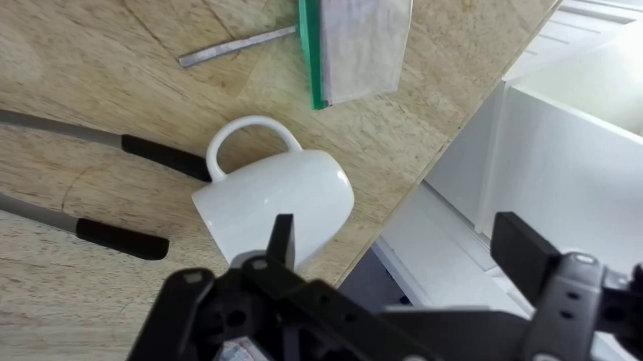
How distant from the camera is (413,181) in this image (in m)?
0.41

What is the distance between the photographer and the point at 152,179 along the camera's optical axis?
29.4 centimetres

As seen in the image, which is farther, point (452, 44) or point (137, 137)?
point (452, 44)

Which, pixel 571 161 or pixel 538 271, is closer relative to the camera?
pixel 538 271

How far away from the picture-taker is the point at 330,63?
28.1 centimetres

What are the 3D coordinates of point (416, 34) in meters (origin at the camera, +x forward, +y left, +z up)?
(0.313, -0.078, 0.126)

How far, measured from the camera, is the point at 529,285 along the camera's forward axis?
0.13 m

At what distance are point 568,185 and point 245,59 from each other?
0.44 meters

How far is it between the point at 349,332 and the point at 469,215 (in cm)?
66.3

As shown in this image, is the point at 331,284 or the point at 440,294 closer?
the point at 331,284

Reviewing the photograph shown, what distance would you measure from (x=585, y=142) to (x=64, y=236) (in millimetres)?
533

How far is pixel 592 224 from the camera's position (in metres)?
0.47

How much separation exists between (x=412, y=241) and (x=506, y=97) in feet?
1.02

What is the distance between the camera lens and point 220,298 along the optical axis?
0.358 feet

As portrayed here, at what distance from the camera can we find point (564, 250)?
531mm

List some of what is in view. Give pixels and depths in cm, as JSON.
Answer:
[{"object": "table", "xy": [76, 60], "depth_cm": 23.1}]

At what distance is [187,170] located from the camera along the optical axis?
288 millimetres

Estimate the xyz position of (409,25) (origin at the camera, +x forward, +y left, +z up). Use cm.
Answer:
(29.5, -6.8, 12.7)
